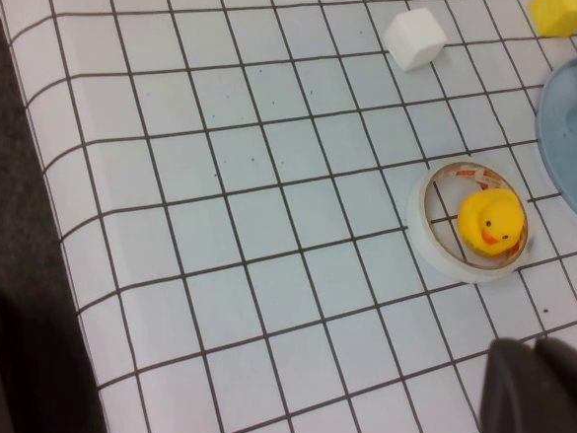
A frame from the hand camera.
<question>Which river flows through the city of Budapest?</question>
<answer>The Danube</answer>
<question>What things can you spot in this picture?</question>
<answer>A rubber duck, a roll of tape, a white block, a yellow block, part of a blue round item and a dark gripper</answer>
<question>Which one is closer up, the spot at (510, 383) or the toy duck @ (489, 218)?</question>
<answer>the spot at (510, 383)</answer>
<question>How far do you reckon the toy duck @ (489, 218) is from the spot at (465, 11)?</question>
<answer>7.0 inches</answer>
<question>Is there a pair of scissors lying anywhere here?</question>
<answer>No, there are no scissors in view.</answer>
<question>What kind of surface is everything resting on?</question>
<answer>A white cover with a dark grid pattern</answer>
